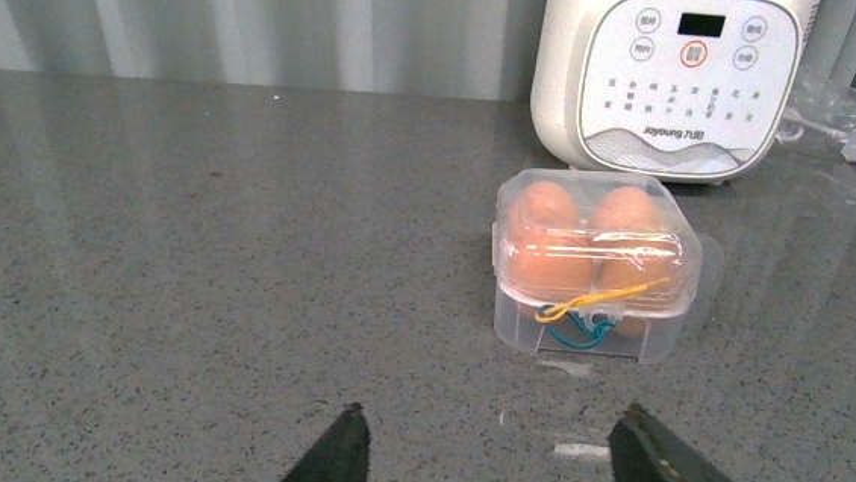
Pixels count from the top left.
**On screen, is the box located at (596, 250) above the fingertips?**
Yes

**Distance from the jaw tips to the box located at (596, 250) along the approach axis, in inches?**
About 7.4 in

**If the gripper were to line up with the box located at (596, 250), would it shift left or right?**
Right

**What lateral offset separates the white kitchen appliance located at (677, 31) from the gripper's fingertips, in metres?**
Right 0.168 m

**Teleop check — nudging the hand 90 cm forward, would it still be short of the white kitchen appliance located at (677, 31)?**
No

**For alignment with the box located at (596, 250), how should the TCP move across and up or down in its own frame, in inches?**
Right 2.8 in, then down 2.3 in

